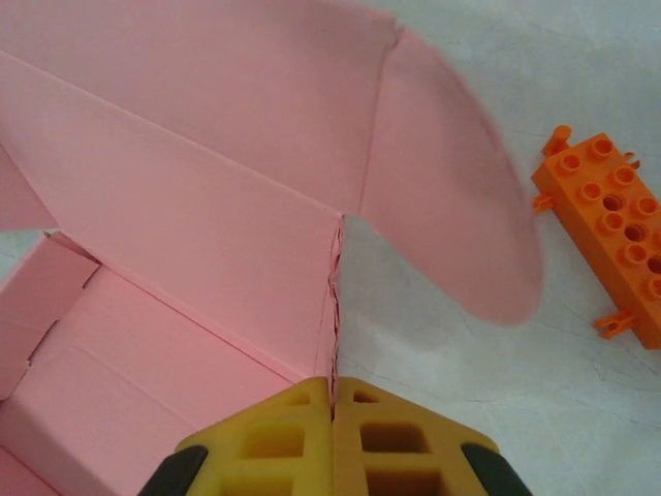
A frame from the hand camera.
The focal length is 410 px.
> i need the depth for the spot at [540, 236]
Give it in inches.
~7.9 in
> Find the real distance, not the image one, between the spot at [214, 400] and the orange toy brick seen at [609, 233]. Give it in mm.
~197 mm
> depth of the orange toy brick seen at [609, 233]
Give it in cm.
~17.6 cm
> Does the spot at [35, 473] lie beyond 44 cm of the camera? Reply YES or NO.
NO
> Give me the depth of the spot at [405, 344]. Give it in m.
~0.196 m
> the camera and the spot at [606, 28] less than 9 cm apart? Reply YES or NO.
NO
